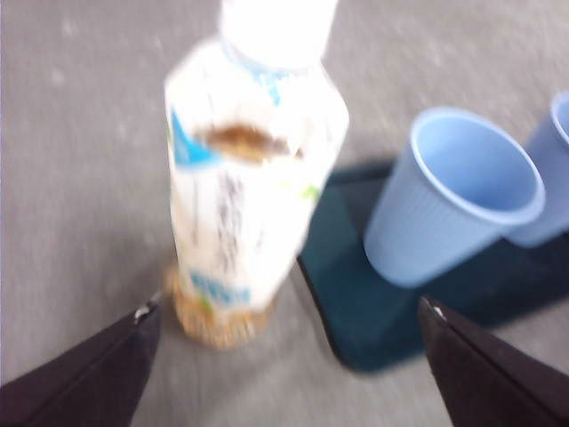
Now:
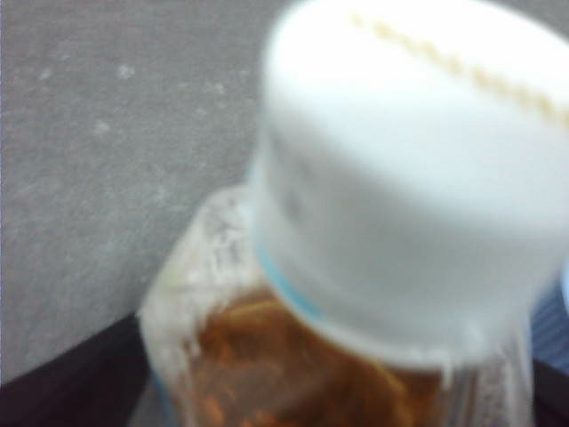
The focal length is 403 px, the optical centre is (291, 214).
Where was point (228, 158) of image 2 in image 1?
hidden
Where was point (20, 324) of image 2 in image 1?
[16, 235]
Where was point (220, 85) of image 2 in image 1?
[153, 45]
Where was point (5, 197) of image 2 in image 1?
out of view
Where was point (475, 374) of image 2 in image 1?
on the gripper
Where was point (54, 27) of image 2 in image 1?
out of view
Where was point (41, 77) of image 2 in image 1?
out of view
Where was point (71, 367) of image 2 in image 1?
on the gripper
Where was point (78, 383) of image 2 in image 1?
on the gripper
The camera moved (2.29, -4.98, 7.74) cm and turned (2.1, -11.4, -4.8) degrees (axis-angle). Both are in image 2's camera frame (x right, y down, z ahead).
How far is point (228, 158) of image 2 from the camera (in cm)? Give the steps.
Same point in image 1: hidden, so can't triangulate
Estimated depth ≈ 31.5 cm
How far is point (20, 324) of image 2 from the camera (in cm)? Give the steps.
Same point in image 1: (16, 235)
Lens distortion: small
Corrected for the turn = (16, 235) rotated by (-2.1, 11.4, 4.8) degrees = (119, 229)
Disparity in x = 119 - 20 = 99 px
Pixels from centre = 119 - 291 = -172 px
Depth = (focal length × move right - pixels from centre × move ahead) / disparity = (403 × 2.29 - (-172) × 7.74) / 99 = (922.87 - (-1331.28)) / 99 = 2254.15 / 99 = 22.8 cm
